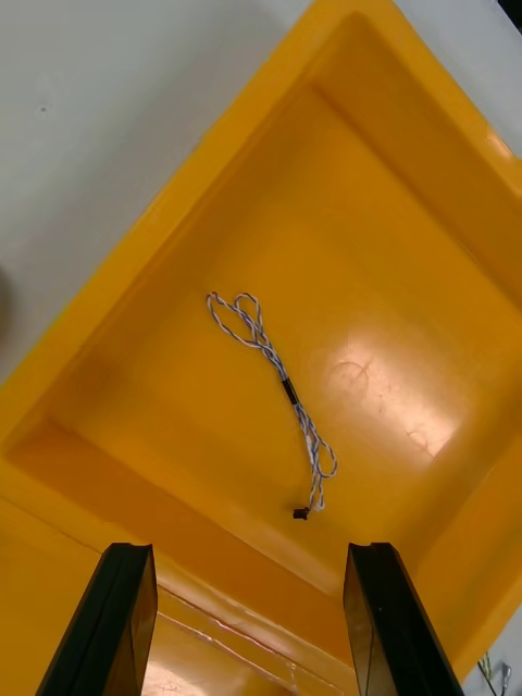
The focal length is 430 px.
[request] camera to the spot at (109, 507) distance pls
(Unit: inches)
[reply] It's about 9.0 inches away.
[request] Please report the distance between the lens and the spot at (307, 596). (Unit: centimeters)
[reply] The depth is 30.1 centimeters.
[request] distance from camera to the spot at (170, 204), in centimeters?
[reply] 20.2 centimeters from the camera.
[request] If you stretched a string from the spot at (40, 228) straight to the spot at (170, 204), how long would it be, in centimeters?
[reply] About 9.7 centimeters, straight-line.
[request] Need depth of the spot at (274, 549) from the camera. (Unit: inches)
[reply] The depth is 12.2 inches.
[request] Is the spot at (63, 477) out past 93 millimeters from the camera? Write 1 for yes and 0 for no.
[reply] 1
